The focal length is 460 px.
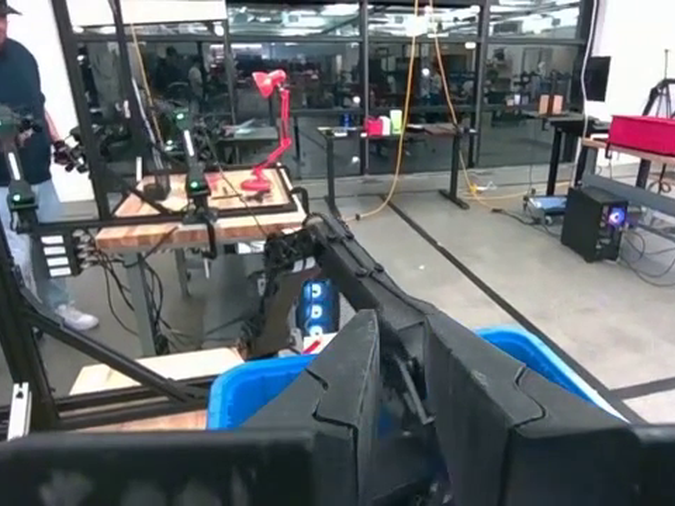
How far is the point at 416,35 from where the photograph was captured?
198.72 inches

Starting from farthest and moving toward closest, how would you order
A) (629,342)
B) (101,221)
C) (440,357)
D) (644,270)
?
(644,270) → (629,342) → (101,221) → (440,357)

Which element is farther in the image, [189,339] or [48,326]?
[189,339]

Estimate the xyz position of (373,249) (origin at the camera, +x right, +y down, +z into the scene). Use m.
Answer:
(0.312, -0.030, 3.920)

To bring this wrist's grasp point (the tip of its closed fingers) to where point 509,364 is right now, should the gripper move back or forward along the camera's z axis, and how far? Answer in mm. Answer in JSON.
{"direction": "back", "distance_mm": 33}

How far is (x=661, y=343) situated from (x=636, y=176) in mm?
2006

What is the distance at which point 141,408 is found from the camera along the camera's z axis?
83.1cm

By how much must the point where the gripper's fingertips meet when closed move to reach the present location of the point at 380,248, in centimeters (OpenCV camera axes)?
(35.4, -6.1, 380.4)

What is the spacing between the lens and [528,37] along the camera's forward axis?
508.9 cm

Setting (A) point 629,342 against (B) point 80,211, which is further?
(A) point 629,342

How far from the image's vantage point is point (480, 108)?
529.1cm

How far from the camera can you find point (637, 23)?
435.7 centimetres

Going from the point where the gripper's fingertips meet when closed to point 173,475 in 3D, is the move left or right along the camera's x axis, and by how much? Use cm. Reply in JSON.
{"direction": "left", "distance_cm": 3.0}

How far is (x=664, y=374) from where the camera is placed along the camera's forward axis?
221.9 cm

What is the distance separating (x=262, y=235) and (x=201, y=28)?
3738mm

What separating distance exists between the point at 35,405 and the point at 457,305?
252.7cm

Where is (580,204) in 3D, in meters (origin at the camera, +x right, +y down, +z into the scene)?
(1.980, -0.396, 3.610)

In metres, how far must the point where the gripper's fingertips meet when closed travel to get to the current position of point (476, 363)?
0.033

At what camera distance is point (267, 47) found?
4964 millimetres

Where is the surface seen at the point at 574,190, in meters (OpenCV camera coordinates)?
(1.974, -0.521, 3.687)

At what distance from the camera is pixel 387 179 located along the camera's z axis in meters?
5.547

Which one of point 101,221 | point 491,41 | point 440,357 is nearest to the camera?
point 440,357

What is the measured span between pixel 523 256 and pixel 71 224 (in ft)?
10.282

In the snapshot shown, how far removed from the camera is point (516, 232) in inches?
164.35

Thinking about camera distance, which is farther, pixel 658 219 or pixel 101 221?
pixel 658 219

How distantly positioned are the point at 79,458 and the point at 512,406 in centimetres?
5.2

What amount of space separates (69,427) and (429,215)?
13.756 ft
